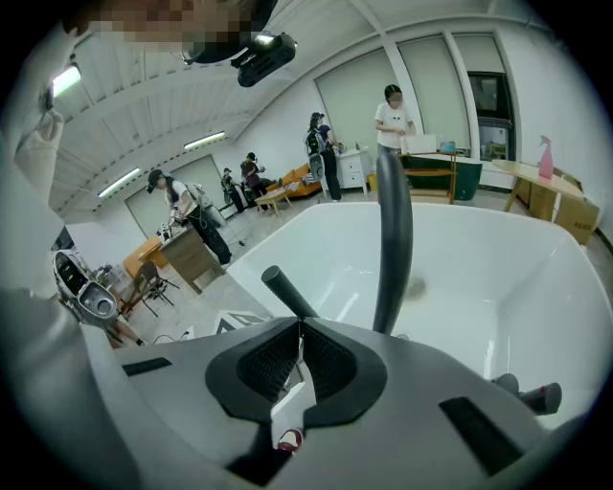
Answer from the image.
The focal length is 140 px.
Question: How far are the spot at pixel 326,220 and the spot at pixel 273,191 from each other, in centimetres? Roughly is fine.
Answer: 282 centimetres.

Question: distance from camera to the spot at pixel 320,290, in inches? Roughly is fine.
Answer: 36 inches.

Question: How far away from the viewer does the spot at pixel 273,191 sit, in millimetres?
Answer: 3354 millimetres.

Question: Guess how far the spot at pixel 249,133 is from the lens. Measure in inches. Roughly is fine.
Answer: 143 inches.

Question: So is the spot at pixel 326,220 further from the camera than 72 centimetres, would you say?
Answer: Yes.

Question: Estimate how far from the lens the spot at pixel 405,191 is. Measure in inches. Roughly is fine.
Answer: 4 inches.

